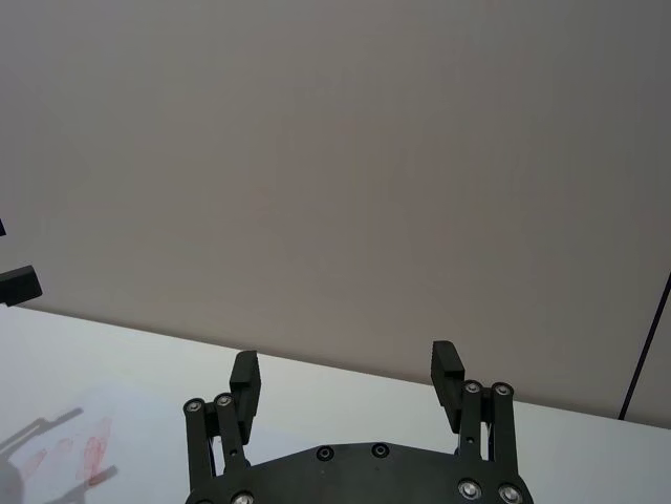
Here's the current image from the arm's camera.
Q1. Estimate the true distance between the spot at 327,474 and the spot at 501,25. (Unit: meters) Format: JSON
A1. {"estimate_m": 0.314}

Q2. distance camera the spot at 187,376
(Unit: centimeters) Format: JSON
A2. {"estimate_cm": 43.6}

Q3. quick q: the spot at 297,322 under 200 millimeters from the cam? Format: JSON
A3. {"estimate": false}

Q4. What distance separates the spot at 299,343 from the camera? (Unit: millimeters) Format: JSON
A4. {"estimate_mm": 468}

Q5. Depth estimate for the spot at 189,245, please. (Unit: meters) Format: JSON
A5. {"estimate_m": 0.449}

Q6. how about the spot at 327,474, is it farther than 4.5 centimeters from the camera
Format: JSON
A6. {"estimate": true}

